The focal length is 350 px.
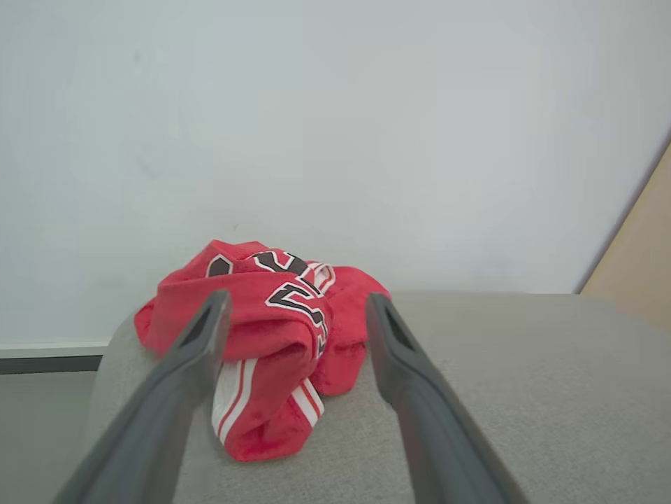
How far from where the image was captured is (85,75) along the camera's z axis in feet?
1.534

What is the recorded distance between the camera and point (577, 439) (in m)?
0.309

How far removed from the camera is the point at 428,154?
755 millimetres

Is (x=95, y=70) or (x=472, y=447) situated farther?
(x=95, y=70)

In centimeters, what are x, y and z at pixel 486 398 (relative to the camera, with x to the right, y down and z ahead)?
(14.6, 14.2, 33.2)

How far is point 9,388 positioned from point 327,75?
828 millimetres

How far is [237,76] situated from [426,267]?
619 mm

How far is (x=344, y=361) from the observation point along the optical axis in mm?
286

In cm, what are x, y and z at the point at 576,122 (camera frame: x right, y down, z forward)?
(57.7, -31.1, 88.1)

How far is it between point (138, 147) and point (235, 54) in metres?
0.214

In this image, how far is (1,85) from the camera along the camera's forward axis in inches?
16.85

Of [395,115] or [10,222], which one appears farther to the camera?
[395,115]

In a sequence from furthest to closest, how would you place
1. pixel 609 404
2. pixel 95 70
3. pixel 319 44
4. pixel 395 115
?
pixel 395 115
pixel 319 44
pixel 95 70
pixel 609 404

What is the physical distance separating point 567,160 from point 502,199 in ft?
0.674

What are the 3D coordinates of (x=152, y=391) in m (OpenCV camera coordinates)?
(-0.040, 0.030, 0.067)

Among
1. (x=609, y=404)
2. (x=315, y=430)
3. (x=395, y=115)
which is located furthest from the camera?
(x=395, y=115)

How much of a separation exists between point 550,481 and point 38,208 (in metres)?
0.740

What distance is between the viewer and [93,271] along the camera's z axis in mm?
578

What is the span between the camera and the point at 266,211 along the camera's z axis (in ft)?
2.190

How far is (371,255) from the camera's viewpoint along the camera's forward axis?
2.687 feet

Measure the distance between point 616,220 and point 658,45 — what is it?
502 millimetres

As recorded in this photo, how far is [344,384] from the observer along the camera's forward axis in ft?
0.939
